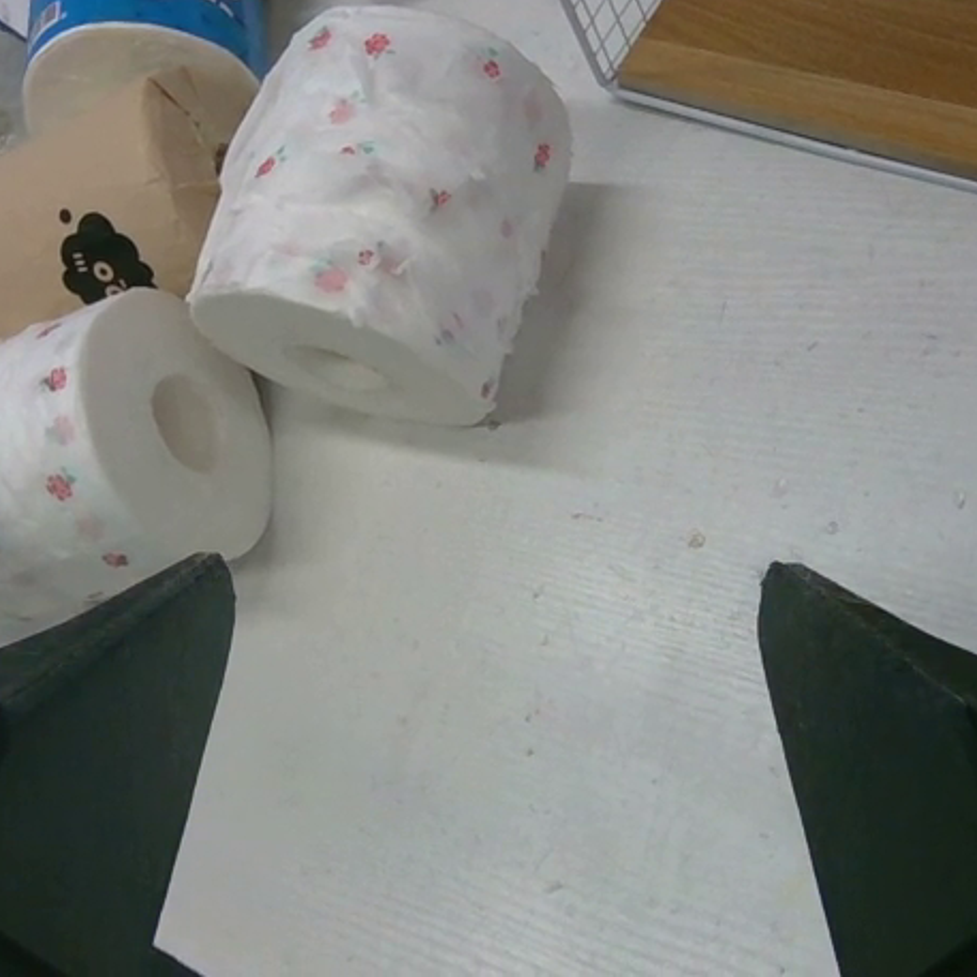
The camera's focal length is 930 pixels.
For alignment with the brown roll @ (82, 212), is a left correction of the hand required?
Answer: Yes
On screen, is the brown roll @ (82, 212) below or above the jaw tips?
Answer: In the photo, the brown roll @ (82, 212) is above the jaw tips.
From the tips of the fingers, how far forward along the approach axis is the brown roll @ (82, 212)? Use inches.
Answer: I'd say 8.7 in.
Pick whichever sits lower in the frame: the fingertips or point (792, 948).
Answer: Point (792, 948) is lower in the frame.
